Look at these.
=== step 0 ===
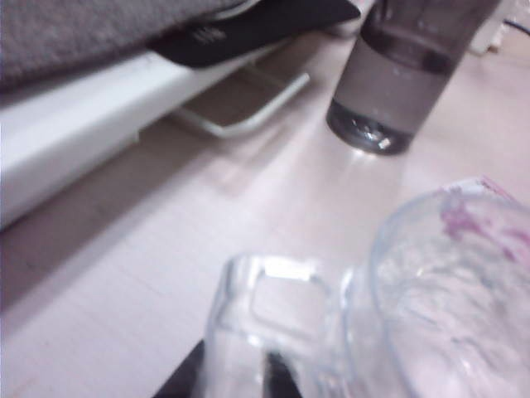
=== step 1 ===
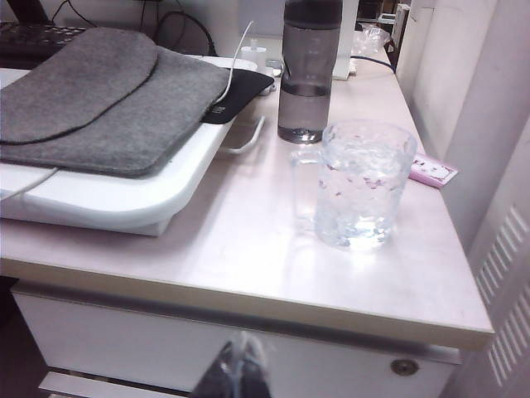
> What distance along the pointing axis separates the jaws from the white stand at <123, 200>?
19.4cm
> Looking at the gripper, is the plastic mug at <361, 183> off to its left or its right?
right
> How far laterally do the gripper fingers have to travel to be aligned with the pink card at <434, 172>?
right by 20.1cm
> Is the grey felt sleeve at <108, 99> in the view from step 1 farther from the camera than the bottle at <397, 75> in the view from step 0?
yes
